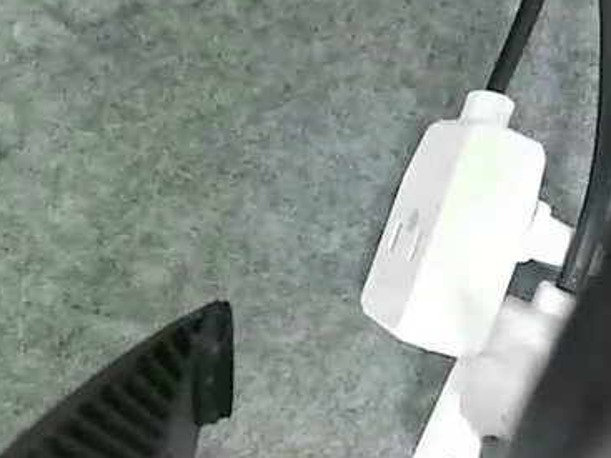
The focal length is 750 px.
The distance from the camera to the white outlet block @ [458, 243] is 16.0 centimeters.
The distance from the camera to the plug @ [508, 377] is 16.6 centimeters.
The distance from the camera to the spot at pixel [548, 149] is 18.6 centimeters.
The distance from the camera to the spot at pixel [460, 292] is 16.2 centimeters.
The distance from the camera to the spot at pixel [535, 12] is 18.0 centimeters.
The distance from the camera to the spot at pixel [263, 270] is 18.5 centimeters.
